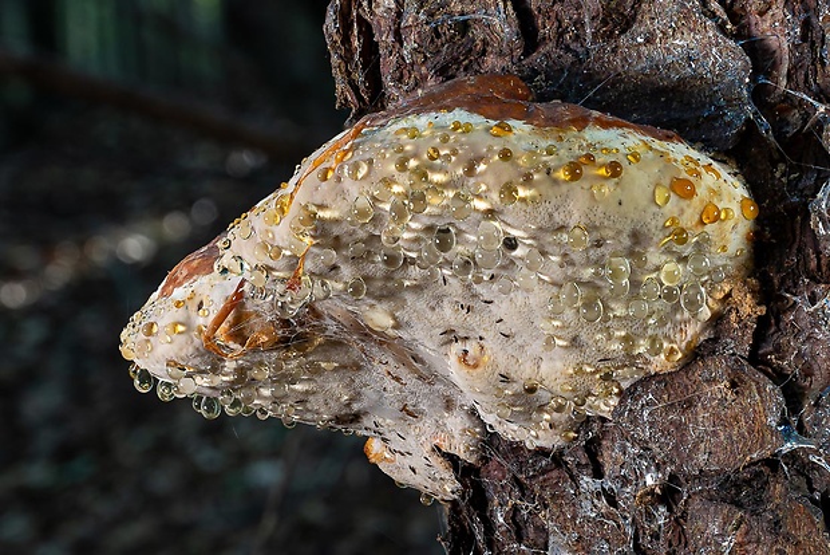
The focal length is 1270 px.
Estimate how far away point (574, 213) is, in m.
0.199
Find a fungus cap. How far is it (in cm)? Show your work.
Location: (453, 279)
Edges: (126, 354), (753, 209)
Size in the image = sqrt((753 - 126)**2 + (354 - 209)**2) = 644 px
True size ~ 11.0 cm
Distance from the camera = focal length * true size / size in the image = 1270 * 11.0 / 644 = 21.7 cm
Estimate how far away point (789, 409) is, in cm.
23.0
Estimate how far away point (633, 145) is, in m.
0.204
